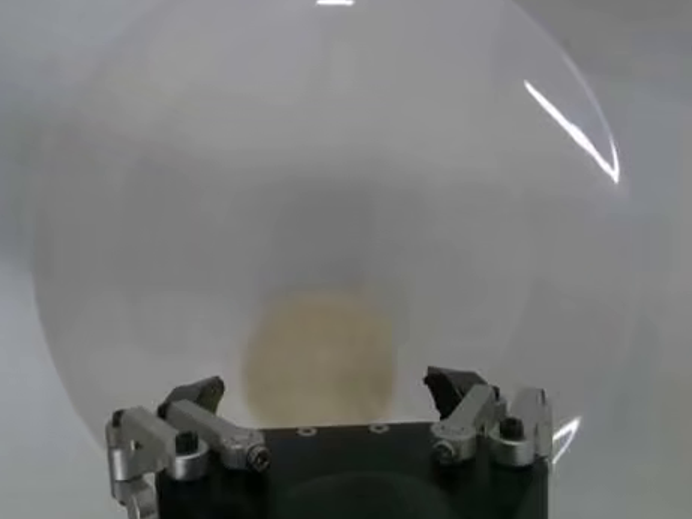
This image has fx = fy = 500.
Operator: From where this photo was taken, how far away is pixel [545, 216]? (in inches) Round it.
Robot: 12 in
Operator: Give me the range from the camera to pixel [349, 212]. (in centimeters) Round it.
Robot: 27 cm
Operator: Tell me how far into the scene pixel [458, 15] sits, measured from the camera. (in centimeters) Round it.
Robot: 28 cm
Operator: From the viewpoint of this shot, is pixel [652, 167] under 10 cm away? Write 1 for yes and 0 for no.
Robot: 0
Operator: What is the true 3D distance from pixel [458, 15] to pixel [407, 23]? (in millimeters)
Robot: 29 mm
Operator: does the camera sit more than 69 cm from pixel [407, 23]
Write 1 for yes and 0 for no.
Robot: 0
